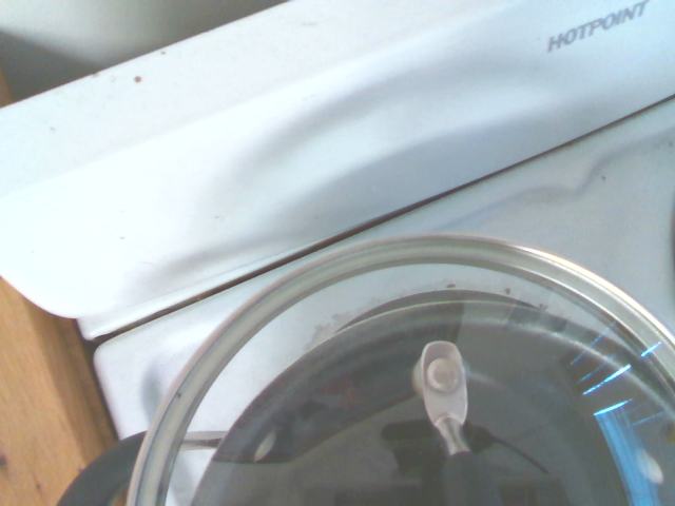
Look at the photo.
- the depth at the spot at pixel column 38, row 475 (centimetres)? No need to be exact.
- 27 centimetres or so.
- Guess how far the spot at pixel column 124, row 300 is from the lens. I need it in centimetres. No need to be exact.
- The camera is 27 centimetres from the spot at pixel column 124, row 300.
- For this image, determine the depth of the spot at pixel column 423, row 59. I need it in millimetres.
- The camera is 221 millimetres from the spot at pixel column 423, row 59.
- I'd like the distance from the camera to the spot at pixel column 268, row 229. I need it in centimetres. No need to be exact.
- Roughly 27 centimetres from the viewpoint.
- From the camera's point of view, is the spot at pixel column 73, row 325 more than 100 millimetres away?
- Yes.
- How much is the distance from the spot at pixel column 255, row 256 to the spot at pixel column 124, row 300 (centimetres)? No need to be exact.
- 6 centimetres or so.
